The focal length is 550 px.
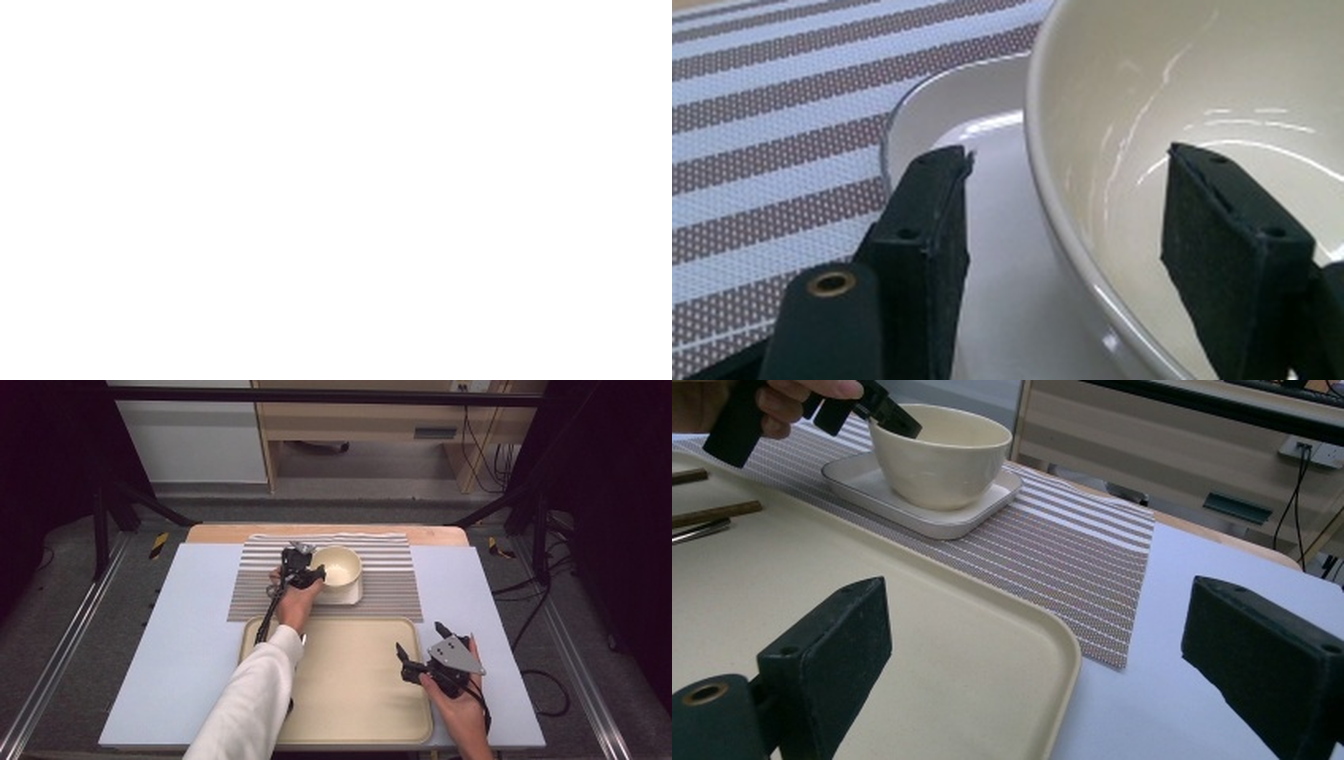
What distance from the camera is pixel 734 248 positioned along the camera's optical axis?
15.2 cm

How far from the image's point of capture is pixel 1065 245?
81mm

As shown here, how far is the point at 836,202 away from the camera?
15.9 cm

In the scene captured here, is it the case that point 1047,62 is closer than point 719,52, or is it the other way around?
point 1047,62

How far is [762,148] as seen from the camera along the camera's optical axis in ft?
0.555

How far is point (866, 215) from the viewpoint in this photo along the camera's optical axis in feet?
0.516

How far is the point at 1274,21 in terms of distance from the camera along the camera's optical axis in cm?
13.2

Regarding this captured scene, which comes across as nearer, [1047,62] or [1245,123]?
[1047,62]

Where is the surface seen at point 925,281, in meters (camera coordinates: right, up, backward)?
(-0.011, -0.012, -0.072)

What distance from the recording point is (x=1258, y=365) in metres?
0.076

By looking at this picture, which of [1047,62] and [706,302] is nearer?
[1047,62]

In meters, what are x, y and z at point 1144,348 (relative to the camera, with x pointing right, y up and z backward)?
(0.017, -0.020, -0.071)

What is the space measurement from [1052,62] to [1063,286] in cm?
6.7

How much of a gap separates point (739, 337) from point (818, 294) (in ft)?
0.296

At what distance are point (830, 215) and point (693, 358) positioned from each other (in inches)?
1.87

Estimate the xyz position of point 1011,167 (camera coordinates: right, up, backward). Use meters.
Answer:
(0.001, 0.007, -0.165)

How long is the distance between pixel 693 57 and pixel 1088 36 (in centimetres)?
14.8

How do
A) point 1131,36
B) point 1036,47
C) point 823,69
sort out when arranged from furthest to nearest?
point 823,69
point 1131,36
point 1036,47

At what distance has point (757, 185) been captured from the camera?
6.40 inches

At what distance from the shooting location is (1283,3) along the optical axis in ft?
0.427

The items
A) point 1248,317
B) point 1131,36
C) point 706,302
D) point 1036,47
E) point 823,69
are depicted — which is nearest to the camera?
point 1248,317

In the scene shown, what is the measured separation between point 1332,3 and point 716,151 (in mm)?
175
